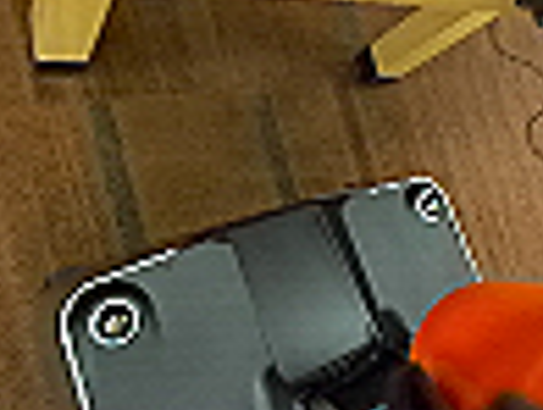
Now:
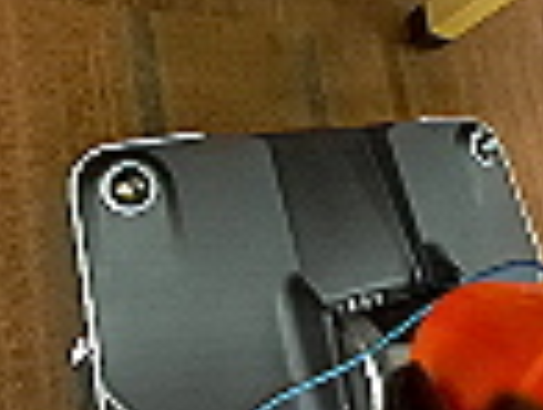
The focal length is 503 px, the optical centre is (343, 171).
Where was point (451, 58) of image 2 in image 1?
[402, 88]
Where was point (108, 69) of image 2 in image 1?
[75, 164]
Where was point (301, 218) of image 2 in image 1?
[270, 306]
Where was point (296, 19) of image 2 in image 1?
[250, 79]
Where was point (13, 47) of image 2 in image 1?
out of view
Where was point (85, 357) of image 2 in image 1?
out of view
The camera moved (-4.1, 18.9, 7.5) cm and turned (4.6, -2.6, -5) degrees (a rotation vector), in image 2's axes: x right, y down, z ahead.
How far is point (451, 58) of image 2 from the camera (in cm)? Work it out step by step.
In image 1: (402, 88)
Lens distortion: small
Corrected for the turn = (402, 88) rotated by (-4.6, 2.6, 5) degrees = (430, 135)
Disparity in y = 135 - 58 = 77 px
Pixels from centre = 135 - 171 = -36 px
Depth = (focal length * move down - pixels from centre * move ahead) / disparity = (503 * 18.9 - (-36) * 7.5) / 77 = (9506.7 - (-270)) / 77 = 9776.7 / 77 = 127.0 cm
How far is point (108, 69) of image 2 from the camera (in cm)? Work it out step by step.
In image 1: (75, 164)
Lens distortion: small
Corrected for the turn = (75, 164) rotated by (-4.6, 2.6, 5) degrees = (103, 182)
Disparity in y = 182 - 69 = 113 px
Pixels from centre = 182 - 171 = 11 px
Depth = (focal length * move down - pixels from centre * move ahead) / disparity = (503 * 18.9 - 11 * 7.5) / 113 = (9506.7 - 82.5) / 113 = 9424.2 / 113 = 83.4 cm
